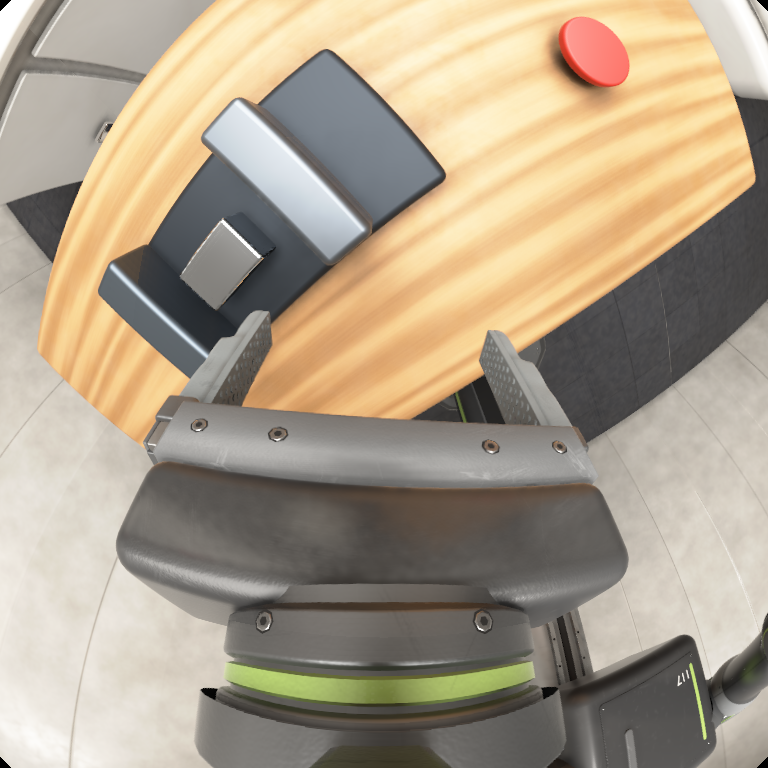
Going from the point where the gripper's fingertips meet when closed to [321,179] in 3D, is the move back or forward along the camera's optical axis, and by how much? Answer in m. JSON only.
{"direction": "forward", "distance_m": 0.042}

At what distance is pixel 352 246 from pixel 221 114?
0.516 ft

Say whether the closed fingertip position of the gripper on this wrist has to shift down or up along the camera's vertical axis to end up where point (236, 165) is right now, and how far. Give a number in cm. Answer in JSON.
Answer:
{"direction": "up", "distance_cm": 14.2}

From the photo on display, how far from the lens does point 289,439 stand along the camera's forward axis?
0.070 m

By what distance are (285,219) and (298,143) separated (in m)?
0.072

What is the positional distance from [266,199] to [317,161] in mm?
59

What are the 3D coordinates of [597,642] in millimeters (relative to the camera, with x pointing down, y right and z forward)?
(1295, 1069, 989)

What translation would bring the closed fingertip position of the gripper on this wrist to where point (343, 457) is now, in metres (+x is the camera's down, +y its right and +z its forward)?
(0.040, -0.006, -0.094)

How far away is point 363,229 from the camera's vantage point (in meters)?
0.228

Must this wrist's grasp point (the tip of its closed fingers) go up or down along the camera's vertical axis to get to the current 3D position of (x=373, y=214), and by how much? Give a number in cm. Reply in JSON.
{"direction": "up", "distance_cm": 13.8}

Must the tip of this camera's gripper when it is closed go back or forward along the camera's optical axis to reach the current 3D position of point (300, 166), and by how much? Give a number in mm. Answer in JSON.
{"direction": "forward", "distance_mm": 33}

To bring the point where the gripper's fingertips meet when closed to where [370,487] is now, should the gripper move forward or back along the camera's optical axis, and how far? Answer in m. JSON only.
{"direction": "back", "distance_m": 0.099}

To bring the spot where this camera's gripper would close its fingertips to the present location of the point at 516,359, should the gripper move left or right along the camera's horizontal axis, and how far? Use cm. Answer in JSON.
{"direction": "right", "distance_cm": 6.2}

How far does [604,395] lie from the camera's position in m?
1.568

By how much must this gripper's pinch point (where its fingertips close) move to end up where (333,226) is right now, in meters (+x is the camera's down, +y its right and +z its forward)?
(-0.096, -0.036, 0.064)

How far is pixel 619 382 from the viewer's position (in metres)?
1.513

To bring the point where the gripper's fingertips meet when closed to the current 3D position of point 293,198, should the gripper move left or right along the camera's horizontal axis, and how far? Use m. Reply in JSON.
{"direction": "left", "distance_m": 0.066}

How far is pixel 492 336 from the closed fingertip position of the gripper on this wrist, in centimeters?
5.7

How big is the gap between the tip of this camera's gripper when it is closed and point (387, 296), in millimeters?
207

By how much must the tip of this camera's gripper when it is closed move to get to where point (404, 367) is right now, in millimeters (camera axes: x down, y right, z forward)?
(3, 29, 252)
